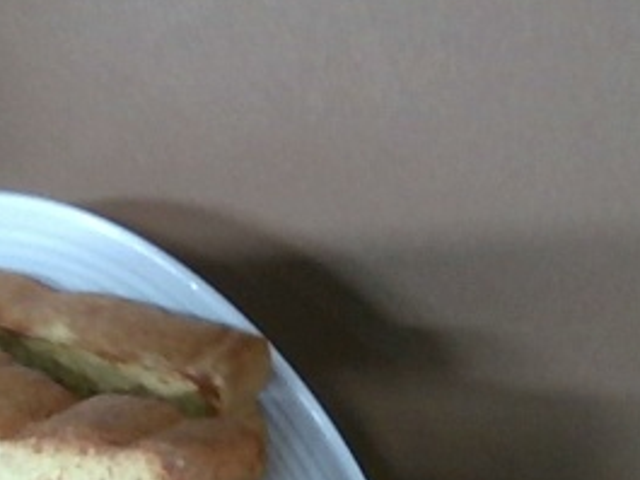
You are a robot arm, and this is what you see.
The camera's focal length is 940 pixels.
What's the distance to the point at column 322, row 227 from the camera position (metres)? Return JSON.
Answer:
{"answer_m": 0.216}
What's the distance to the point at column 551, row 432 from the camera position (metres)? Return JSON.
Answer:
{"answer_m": 0.199}
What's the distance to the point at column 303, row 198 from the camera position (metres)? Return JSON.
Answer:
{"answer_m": 0.217}
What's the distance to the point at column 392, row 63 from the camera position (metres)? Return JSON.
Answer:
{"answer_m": 0.203}
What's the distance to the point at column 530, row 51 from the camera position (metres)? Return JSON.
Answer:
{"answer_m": 0.190}
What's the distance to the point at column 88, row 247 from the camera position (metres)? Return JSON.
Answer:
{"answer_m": 0.201}
